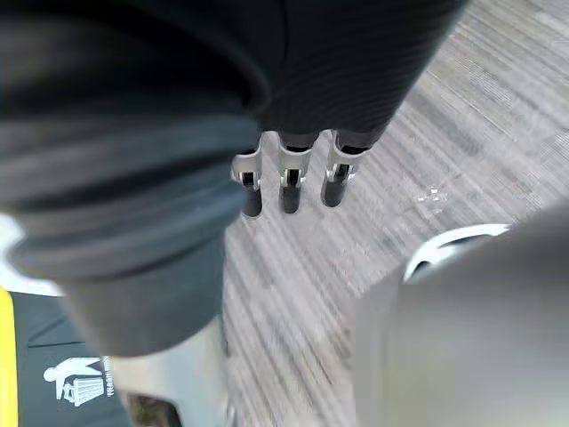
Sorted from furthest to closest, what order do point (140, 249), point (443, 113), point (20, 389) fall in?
point (443, 113) > point (20, 389) > point (140, 249)

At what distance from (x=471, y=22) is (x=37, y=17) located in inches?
30.46

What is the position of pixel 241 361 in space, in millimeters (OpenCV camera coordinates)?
(-81, 310, 597)

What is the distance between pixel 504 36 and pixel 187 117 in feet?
2.425

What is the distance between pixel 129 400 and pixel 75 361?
535 millimetres

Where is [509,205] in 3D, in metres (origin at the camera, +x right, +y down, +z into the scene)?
(0.395, -0.029, 0.454)

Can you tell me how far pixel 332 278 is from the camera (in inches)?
21.70

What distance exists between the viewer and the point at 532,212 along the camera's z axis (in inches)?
17.32

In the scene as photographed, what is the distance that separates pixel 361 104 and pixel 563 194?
1.841ft

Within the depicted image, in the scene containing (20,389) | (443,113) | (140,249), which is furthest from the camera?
(443,113)

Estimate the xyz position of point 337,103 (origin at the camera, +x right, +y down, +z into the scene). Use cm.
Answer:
(1.7, -3.4, 7.6)

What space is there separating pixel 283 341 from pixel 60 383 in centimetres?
38.7

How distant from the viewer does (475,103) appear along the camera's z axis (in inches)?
20.12

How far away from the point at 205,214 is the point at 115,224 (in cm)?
1.6

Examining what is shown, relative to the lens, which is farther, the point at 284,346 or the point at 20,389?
the point at 284,346

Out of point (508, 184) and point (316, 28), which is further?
point (508, 184)

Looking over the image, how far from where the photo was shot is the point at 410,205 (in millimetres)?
520

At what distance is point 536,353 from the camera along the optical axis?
18.4cm

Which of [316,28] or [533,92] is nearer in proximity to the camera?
[316,28]

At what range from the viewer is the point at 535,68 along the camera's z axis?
0.478 m

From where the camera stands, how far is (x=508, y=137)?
47.6 cm

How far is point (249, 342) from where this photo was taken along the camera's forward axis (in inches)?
23.60

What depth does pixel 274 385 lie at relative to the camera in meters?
0.553
